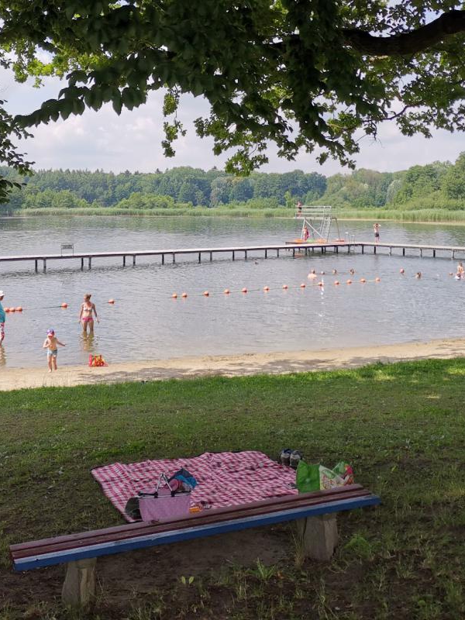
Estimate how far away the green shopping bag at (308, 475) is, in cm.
437.9
